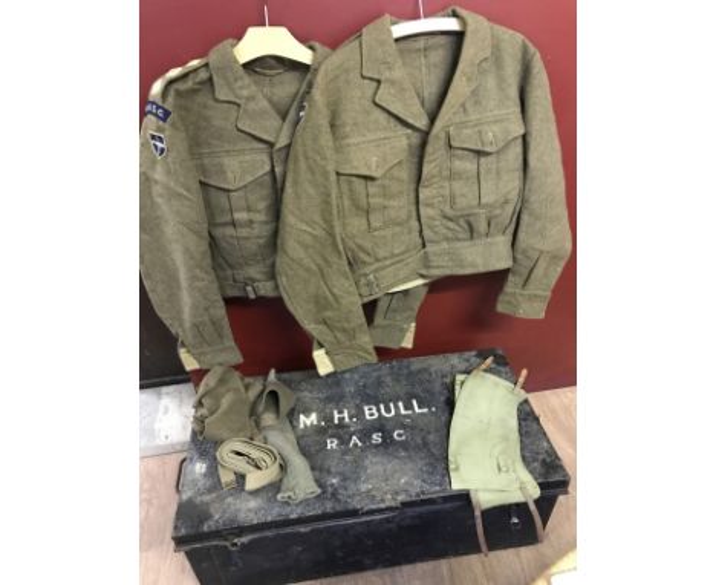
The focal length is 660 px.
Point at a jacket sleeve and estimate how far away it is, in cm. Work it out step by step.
Position in the image: (320, 245)
Opposite edges: (317, 80), (335, 368)
Apparent span = √((335 − 317)² + (368 − 80)²) = 289 px
Actual span ≈ 54.5 cm
Depth = focal length × actual span / apparent span = 660 × 54.5 / 289 = 124.5 cm
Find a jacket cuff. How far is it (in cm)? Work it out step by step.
Position in the image: (341, 359)
Opposite edges: (314, 360), (375, 356)
Apparent span = √((375 − 314)² + (360 − 356)²) = 61 px
Actual span ≈ 12.5 cm
Depth = focal length × actual span / apparent span = 660 × 12.5 / 61 = 135.2 cm
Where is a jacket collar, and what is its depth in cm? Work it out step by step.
Position in the image: (398, 78)
Opposite edges: (364, 75), (488, 54)
Apparent span = √((488 − 364)² + (75 − 54)²) = 126 px
Actual span ≈ 22.6 cm
Depth = focal length × actual span / apparent span = 660 × 22.6 / 126 = 118.4 cm
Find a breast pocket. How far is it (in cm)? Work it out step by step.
Position in the image: (485, 163)
Opposite edges: (467, 210), (505, 117)
Apparent span = √((505 − 467)² + (210 − 117)²) = 100 px
Actual span ≈ 19.3 cm
Depth = focal length × actual span / apparent span = 660 × 19.3 / 100 = 127.4 cm
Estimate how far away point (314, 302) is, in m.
1.299
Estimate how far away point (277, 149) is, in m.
1.227
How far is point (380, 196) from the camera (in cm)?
127.9
